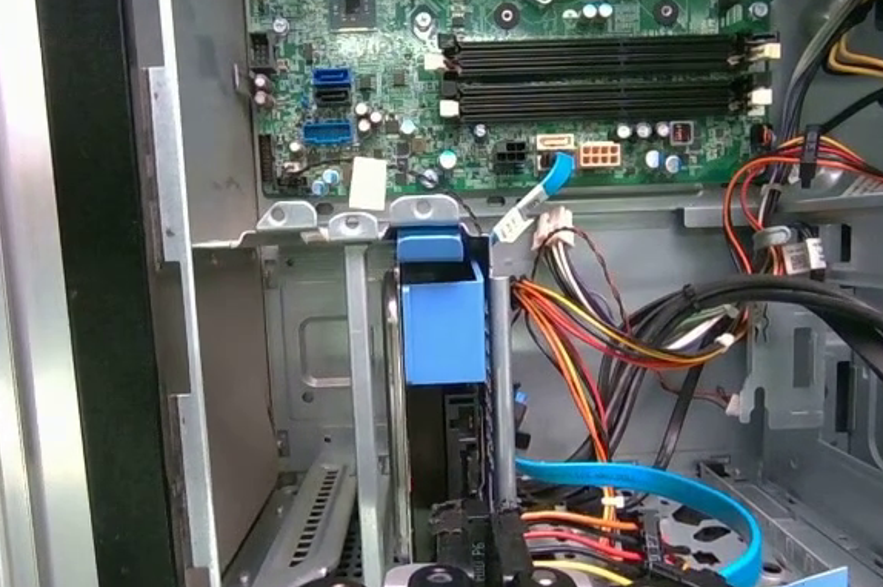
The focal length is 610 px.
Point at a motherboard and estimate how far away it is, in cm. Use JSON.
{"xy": [451, 56], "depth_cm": 27.6}
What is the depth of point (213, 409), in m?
0.22
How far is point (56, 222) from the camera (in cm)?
31.2
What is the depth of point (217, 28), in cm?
24.9
